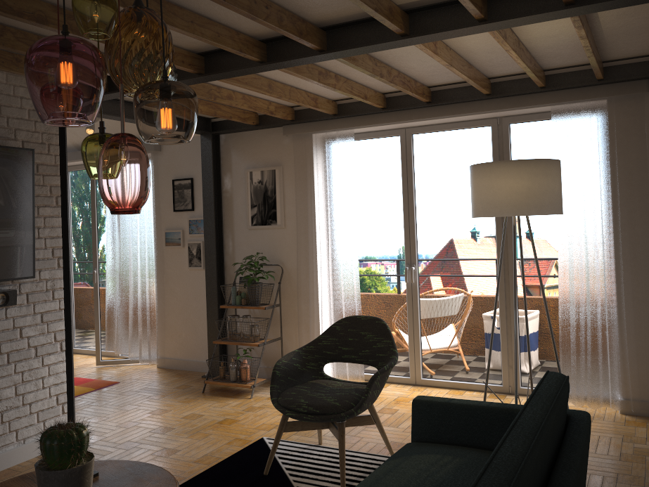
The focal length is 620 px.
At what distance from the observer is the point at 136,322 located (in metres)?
6.64

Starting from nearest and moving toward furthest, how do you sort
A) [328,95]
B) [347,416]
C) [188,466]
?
1. [347,416]
2. [188,466]
3. [328,95]

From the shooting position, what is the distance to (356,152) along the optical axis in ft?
18.6

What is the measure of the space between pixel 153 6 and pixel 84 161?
1129mm

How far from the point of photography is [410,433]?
4.29 metres

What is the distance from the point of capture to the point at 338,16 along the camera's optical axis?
3.14m

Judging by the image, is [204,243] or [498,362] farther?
[204,243]

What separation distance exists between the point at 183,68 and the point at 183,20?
0.71 m

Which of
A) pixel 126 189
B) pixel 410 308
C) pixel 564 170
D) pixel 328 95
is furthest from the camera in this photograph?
pixel 410 308

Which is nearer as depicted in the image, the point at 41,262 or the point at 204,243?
the point at 41,262

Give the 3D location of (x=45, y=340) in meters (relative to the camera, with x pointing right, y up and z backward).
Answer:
(-1.86, -0.65, -4.17)

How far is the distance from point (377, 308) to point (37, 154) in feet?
10.1

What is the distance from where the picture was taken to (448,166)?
5.28m

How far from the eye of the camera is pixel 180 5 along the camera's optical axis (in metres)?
2.89

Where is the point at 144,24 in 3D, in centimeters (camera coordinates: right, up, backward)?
(-56, 69, -191)

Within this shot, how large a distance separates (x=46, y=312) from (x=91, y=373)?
246 centimetres

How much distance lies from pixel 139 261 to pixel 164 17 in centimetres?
416

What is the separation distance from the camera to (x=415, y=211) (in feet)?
17.8

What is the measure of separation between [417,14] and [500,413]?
1963 mm

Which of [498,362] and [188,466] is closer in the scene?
[188,466]

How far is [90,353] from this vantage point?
24.2 feet

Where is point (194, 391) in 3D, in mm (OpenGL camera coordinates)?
(-1149, -1306, -5558)

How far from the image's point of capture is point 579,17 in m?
2.95
